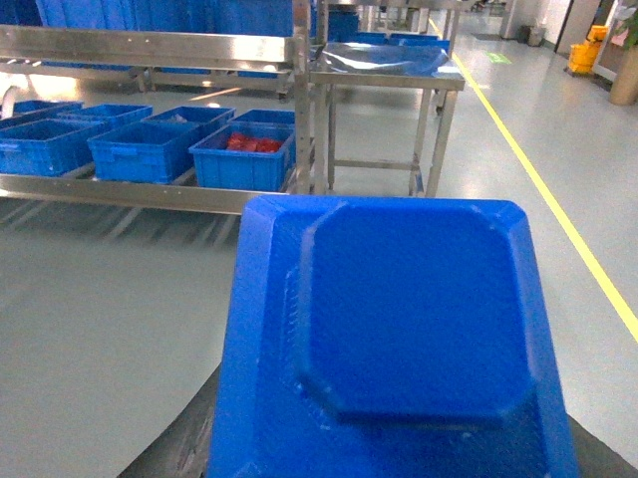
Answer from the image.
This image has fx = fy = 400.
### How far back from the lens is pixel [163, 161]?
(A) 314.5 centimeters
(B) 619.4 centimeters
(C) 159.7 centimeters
C

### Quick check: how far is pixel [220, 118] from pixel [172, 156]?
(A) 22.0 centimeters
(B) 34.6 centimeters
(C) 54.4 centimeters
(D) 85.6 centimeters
C

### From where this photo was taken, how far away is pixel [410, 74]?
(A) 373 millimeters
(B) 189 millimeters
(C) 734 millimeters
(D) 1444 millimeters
D

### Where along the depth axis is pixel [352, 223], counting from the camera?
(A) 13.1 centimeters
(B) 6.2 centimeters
B

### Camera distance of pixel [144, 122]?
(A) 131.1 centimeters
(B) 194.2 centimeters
B

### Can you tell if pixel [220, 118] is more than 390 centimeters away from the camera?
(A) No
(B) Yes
A

